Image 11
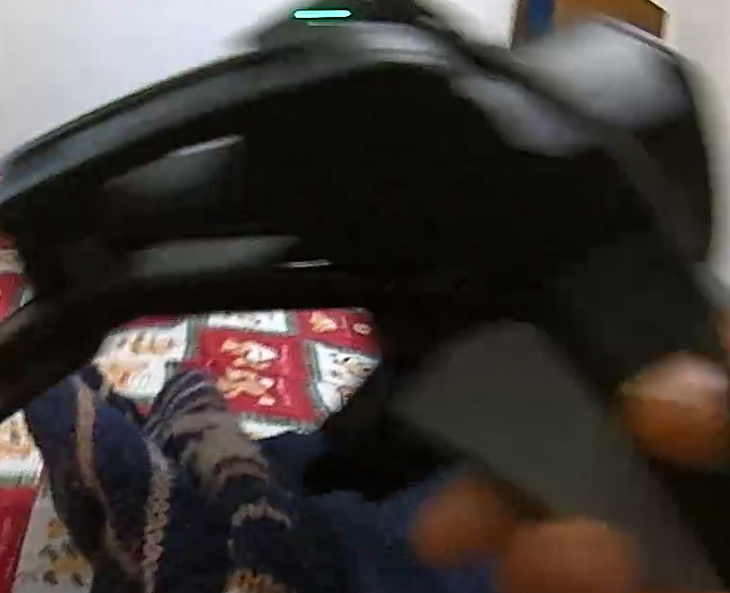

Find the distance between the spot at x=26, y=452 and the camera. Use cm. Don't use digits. twenty-nine centimetres
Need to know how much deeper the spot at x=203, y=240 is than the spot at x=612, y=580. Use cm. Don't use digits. three centimetres
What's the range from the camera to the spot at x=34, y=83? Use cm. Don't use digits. one hundred eighty-six centimetres
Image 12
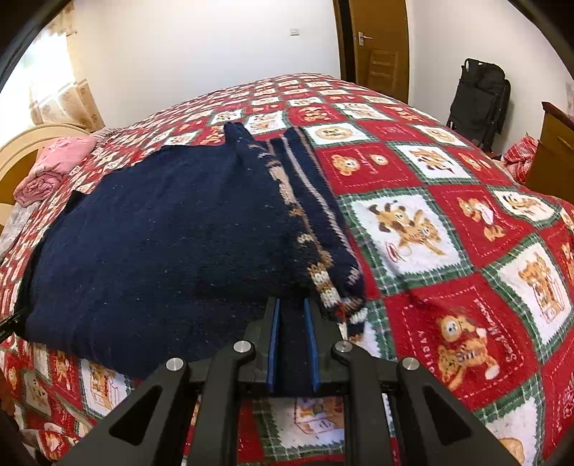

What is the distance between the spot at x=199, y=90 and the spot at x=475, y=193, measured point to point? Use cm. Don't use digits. two hundred thirty-eight centimetres
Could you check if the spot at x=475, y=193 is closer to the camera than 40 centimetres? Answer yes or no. yes
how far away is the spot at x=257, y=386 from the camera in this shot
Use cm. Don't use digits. six centimetres
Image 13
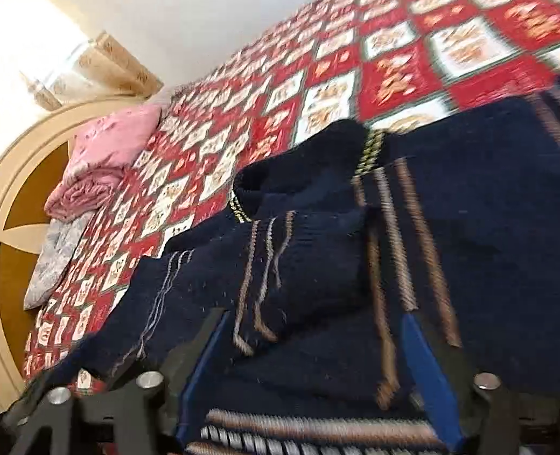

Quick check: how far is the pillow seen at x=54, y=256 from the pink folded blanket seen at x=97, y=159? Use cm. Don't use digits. forty-five centimetres
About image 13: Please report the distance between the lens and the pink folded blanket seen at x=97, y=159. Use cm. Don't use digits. one hundred fourteen centimetres
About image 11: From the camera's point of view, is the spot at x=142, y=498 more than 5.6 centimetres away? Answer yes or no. yes
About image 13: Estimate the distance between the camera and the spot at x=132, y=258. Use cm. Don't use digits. fifty-five centimetres
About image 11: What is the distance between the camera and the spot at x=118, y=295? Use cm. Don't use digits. ten centimetres
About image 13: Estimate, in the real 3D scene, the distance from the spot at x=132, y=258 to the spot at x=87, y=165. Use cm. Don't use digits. eighty-two centimetres
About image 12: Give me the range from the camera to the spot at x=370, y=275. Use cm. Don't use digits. fourteen centimetres
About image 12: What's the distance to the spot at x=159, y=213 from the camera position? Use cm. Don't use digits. seventeen centimetres
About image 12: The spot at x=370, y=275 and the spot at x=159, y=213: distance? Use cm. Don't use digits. eighteen centimetres
